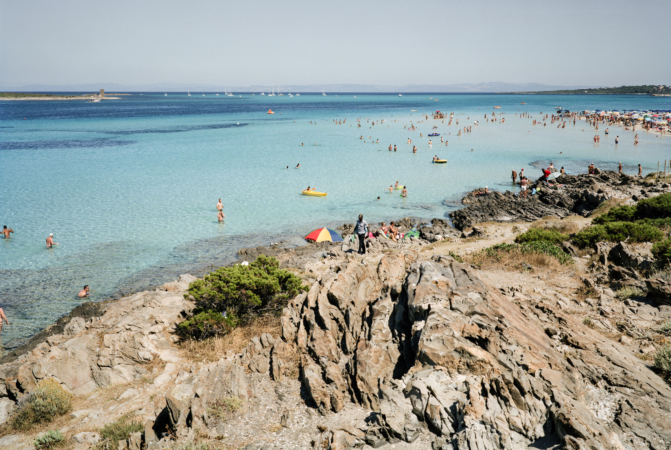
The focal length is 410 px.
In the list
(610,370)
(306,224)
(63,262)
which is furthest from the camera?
(306,224)

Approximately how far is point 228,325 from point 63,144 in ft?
193

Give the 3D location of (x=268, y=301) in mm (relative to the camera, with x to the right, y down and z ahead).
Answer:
(-1982, 2243, 12117)

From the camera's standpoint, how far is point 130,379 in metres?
9.76

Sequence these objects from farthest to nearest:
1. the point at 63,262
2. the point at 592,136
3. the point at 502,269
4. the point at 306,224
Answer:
the point at 592,136, the point at 306,224, the point at 63,262, the point at 502,269

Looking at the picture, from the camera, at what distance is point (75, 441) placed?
24.8 feet

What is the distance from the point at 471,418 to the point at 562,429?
1041 millimetres

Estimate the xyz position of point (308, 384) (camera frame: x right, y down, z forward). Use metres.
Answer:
(-0.49, 2.89, 7.49)

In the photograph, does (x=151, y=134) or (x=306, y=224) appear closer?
(x=306, y=224)

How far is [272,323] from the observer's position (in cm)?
1140

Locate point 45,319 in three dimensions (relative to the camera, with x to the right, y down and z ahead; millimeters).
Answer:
(-10267, 3332, 14594)

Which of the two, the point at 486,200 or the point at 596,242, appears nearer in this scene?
the point at 596,242

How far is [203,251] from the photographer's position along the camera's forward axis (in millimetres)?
21188

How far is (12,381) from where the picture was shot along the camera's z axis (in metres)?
9.57

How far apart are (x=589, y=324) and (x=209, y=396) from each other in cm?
839

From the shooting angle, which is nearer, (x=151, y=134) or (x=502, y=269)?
(x=502, y=269)

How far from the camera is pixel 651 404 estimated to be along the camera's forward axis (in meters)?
6.04

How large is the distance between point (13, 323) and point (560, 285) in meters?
18.2

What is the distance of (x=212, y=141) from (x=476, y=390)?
6034 centimetres

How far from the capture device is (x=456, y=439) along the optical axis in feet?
17.2

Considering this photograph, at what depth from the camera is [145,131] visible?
7212 centimetres

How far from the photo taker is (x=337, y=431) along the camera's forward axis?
6125mm

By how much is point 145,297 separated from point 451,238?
48.8 ft
